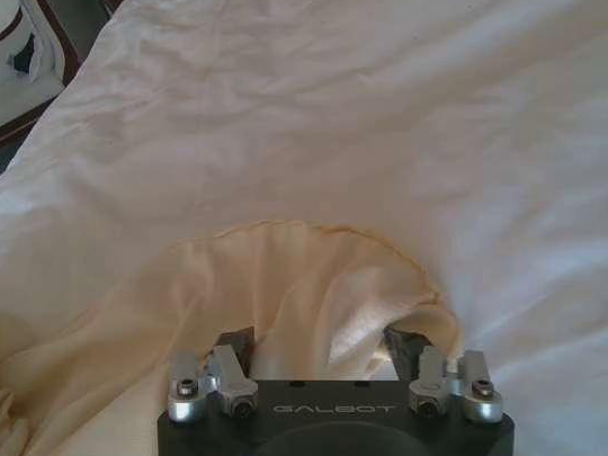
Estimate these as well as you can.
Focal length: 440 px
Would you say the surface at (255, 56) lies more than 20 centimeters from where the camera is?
yes

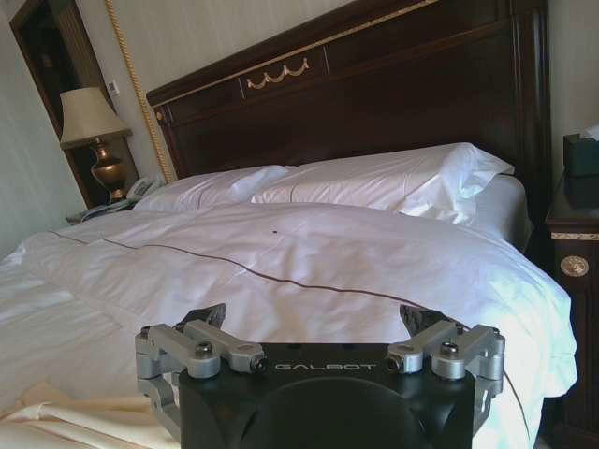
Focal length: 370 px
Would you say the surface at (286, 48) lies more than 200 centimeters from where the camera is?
no

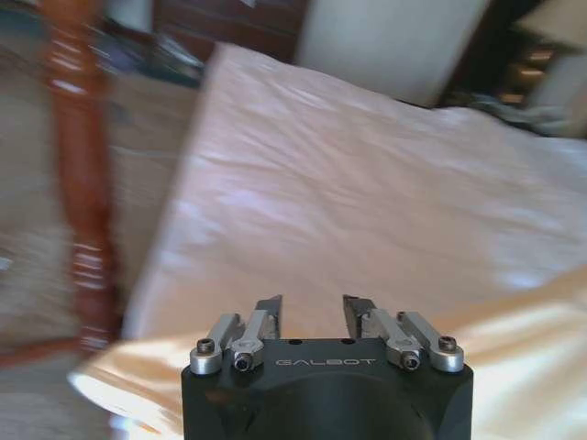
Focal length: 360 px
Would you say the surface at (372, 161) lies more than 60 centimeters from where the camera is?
yes

